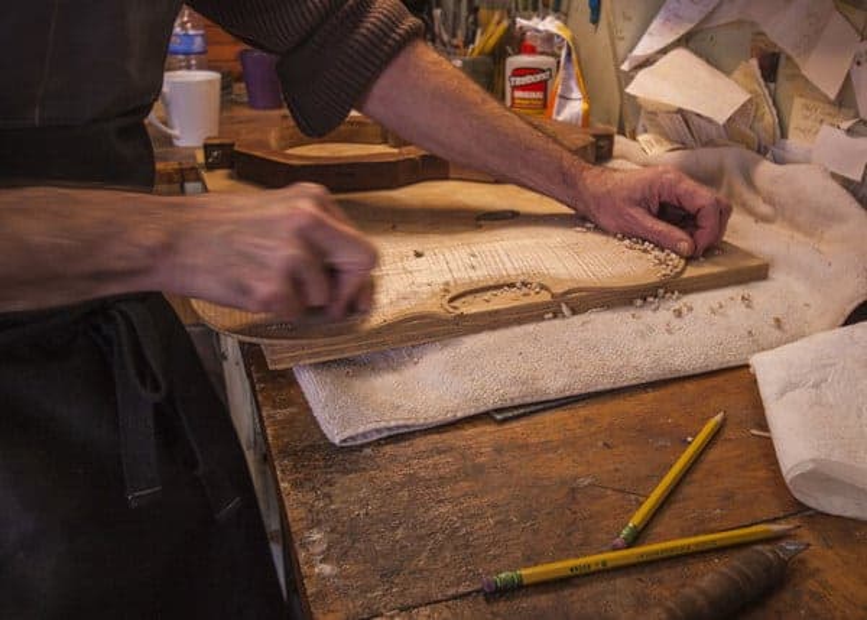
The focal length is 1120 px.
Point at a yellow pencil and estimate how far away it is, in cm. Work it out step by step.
Location: (629, 558)
Edges: (481, 584), (796, 526)
Apparent size = √((796 − 481)² + (584 − 526)²) = 320 px
True size ≈ 19.0 cm
Distance = focal length × true size / apparent size = 1120 × 19.0 / 320 = 66.5 cm
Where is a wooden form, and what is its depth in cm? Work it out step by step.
Location: (476, 272)
Edges: (194, 302), (766, 263)
Apparent size = √((766 − 194)² + (302 − 263)²) = 573 px
True size ≈ 46.7 cm
Distance = focal length × true size / apparent size = 1120 × 46.7 / 573 = 91.3 cm
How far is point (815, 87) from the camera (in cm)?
100.4
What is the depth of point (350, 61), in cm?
104.7
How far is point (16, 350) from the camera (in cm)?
84.2
